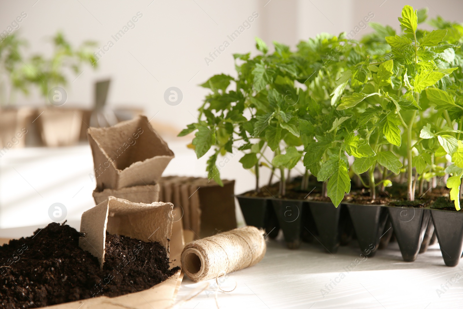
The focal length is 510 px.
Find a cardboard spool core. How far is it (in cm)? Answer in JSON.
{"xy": [193, 262], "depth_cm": 51.8}
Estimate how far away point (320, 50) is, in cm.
58.4
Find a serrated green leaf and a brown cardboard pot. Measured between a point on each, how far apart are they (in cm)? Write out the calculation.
Serrated green leaf: at (339, 185), depth ≈ 47.8 cm
Brown cardboard pot: at (128, 153), depth ≈ 60.3 cm
Offset across the image ≈ 22.5 cm
Depth offset = 60.3 - 47.8 = 12.5 cm
Distance = √(offset across the image² + depth offset²) = √(22.5² + 12.5²) = 25.7 cm
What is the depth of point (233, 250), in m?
0.514
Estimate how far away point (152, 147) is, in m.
0.588
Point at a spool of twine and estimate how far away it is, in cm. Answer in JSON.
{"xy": [223, 253], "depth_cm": 50.4}
